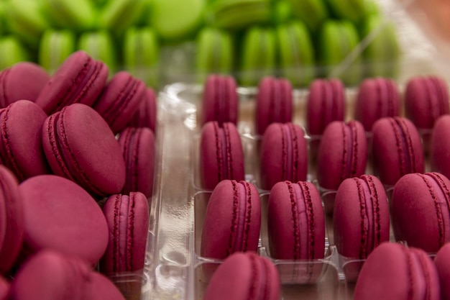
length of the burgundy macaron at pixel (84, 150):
0.047 m.
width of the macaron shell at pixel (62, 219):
0.045 m.
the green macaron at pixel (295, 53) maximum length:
0.045 m.
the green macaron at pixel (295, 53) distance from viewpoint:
0.530 m.
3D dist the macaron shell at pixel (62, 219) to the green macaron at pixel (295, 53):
0.262 m.
